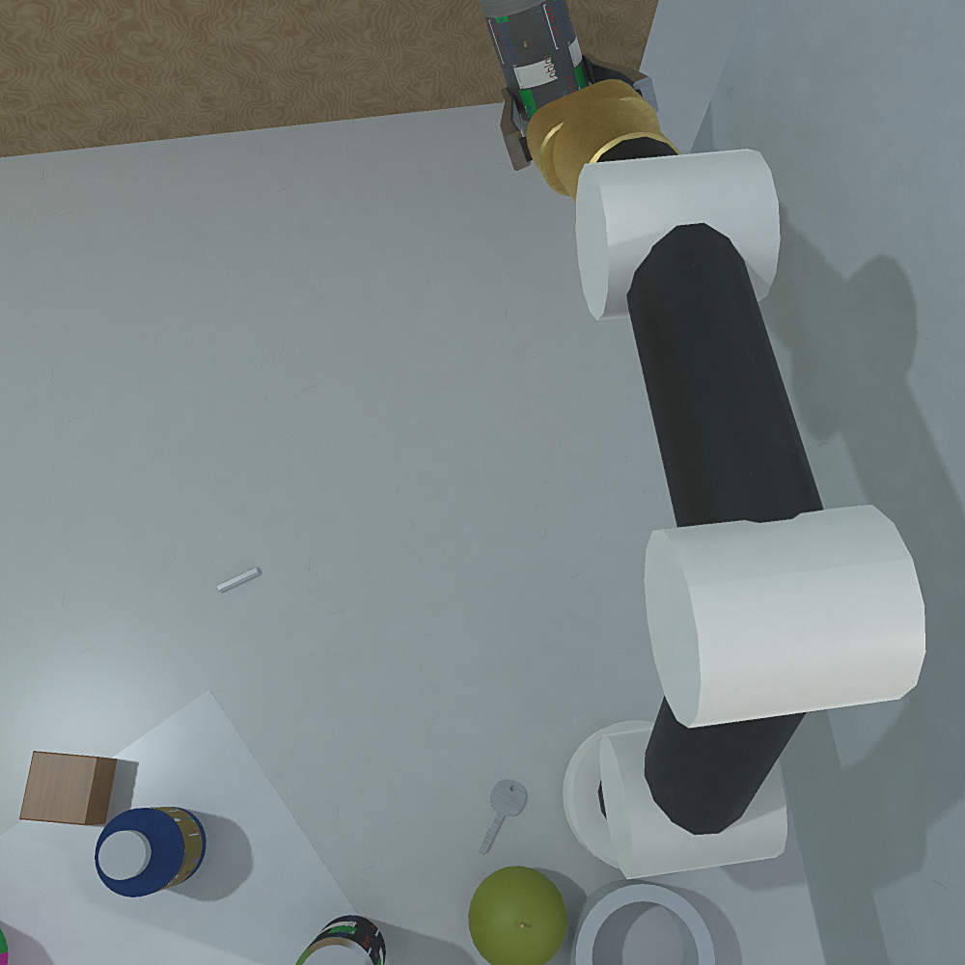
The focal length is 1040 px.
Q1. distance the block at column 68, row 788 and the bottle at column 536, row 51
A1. around 25.2 in

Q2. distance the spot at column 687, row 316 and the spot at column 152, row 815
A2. around 19.4 in

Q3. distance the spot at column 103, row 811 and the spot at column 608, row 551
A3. around 17.4 in

